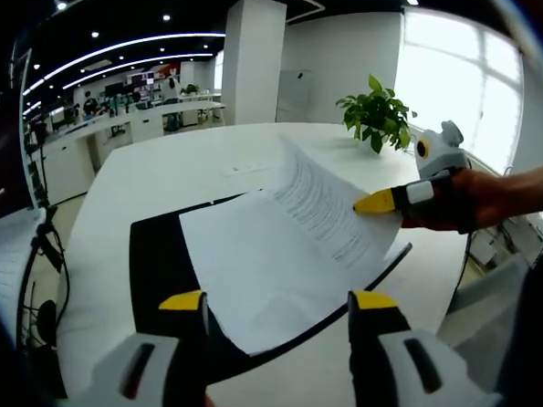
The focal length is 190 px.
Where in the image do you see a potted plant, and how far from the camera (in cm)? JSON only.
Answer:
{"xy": [376, 120], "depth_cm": 72.4}

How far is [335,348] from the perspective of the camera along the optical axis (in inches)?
6.83

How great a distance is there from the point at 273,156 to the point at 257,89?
8.091 ft

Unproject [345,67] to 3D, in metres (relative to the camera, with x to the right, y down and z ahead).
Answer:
(1.079, -2.024, 2.189)

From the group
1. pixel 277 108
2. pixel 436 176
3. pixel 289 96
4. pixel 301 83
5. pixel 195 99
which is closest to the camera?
pixel 436 176

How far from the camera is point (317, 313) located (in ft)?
0.685

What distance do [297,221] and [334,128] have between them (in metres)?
1.158

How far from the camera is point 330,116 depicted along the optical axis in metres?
2.720

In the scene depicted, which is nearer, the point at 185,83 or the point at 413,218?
the point at 413,218

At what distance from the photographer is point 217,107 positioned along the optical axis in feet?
7.062

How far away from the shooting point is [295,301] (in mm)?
223

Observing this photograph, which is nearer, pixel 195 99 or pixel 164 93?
pixel 164 93

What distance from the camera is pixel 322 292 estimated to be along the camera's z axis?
0.768 ft

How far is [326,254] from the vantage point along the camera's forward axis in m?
0.291

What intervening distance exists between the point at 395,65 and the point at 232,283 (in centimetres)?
284.0

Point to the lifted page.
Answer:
(321, 215)

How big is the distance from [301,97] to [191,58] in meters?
5.572

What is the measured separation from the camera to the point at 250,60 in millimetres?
2206

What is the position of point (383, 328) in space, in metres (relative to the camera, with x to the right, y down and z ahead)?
(0.049, 0.055, 0.061)
